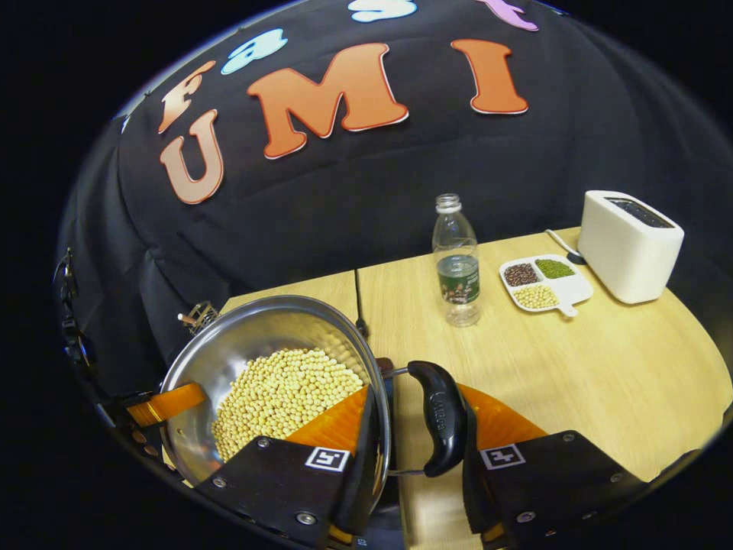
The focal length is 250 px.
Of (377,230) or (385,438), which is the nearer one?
(385,438)

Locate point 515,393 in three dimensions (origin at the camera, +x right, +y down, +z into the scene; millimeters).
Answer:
(179, 172, 232)

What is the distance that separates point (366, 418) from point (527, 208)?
71.7 cm

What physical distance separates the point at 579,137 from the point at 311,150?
76.6 centimetres

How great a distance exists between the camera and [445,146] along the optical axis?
0.498 metres

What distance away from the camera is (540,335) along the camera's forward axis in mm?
285

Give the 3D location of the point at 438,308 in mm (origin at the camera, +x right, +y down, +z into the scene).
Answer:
(128, 68, 421)

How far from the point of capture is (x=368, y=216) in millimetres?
618

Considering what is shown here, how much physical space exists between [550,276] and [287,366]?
45.7 cm

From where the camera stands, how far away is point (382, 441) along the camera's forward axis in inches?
3.60

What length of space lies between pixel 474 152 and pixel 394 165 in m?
0.208

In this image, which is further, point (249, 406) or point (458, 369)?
point (458, 369)

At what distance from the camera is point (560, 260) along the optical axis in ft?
1.255

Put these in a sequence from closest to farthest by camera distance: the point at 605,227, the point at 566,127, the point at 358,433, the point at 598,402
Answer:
the point at 358,433
the point at 598,402
the point at 605,227
the point at 566,127

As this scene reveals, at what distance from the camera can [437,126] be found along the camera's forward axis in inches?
18.44

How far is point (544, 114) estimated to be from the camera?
1.288ft

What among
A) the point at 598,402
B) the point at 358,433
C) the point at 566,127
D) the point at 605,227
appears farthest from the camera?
the point at 566,127

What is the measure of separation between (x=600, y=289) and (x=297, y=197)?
71.8cm

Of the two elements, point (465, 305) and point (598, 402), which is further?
point (465, 305)

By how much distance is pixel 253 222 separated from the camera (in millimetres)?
630

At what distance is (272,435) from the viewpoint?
16.0 cm

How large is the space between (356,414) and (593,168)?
905 mm

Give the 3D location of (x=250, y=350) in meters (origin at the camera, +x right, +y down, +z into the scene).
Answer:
(-0.138, 0.094, 0.248)
